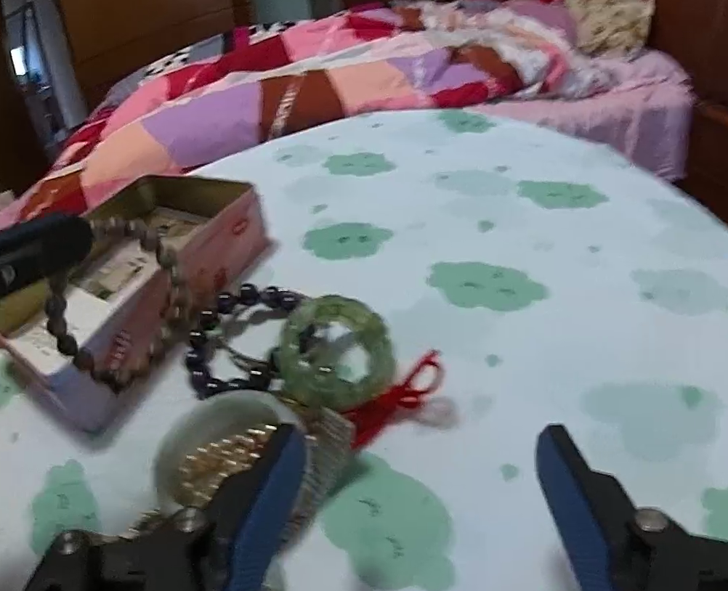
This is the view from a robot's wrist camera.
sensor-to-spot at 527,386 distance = 7.6 in
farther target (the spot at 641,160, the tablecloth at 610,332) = the spot at 641,160
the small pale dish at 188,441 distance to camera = 7.3 in
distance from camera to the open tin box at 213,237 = 10.7 in
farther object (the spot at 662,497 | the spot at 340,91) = the spot at 340,91
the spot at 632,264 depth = 9.4 in
